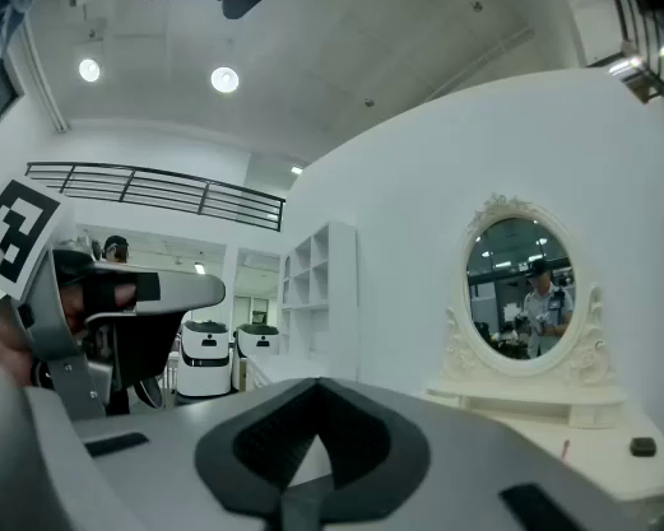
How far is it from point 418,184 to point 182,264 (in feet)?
15.154

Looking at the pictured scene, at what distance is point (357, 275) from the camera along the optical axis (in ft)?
4.762

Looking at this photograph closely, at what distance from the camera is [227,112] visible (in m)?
3.222

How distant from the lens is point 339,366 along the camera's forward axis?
1.165 m

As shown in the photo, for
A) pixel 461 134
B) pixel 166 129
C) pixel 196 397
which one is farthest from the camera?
pixel 166 129

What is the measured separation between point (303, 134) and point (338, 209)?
11.438ft

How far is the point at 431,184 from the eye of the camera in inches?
40.60

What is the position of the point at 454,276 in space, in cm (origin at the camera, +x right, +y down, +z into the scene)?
(54.5, 4.4, 78.4)

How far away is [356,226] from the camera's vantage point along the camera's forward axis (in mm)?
1591

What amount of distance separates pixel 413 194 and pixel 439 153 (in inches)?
11.55

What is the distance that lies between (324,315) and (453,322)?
1153mm

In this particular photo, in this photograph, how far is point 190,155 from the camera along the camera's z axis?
10.626ft

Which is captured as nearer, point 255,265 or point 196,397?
point 196,397

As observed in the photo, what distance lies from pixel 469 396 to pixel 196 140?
561.7 cm

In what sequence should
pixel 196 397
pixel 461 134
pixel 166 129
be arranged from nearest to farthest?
pixel 461 134 < pixel 196 397 < pixel 166 129

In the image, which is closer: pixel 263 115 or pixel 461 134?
pixel 461 134

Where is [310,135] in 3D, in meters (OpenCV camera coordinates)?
(-0.480, -3.152, 4.198)

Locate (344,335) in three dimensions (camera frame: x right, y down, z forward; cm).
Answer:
(9.0, 47.4, 124.8)

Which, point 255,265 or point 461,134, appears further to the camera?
point 255,265

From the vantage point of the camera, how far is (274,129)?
3820mm

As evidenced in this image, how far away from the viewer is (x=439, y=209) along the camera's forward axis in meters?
0.968

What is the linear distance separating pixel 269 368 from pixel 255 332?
41.64 inches

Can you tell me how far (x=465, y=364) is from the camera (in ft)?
2.109
